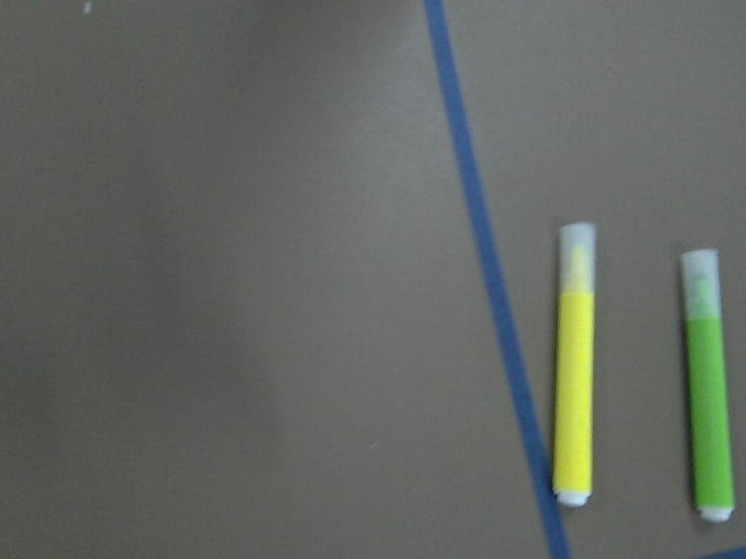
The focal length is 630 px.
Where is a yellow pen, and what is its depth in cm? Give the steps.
Pixel: (574, 362)
Edge pixels: (572, 506), (576, 223)
Size in the image = √((576 - 572)² + (506 - 223)²) = 283 px
Actual size ≈ 13.6 cm
Depth = focal length × actual size / size in the image = 630 × 13.6 / 283 = 30.3 cm
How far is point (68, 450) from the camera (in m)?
0.25
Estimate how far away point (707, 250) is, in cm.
32.9
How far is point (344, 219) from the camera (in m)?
0.29
